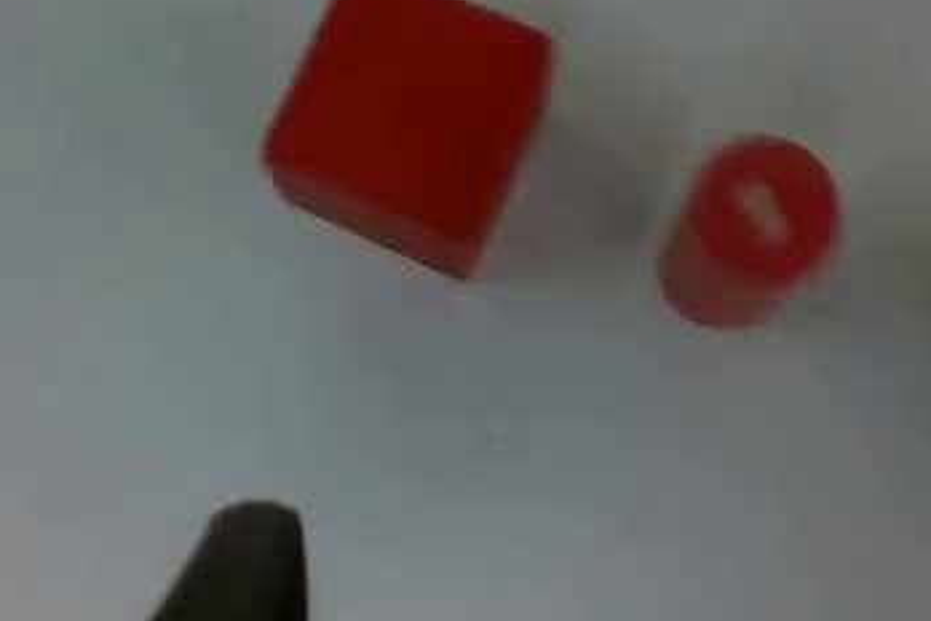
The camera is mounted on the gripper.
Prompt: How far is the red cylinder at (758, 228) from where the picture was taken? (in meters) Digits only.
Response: 0.319

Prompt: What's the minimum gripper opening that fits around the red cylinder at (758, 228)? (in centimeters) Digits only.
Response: 2.7

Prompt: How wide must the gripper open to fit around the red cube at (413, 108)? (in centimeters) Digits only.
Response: 5.0

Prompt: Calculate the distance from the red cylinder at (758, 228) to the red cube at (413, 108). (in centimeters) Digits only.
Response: 7.5

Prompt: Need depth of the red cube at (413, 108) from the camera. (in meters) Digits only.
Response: 0.342

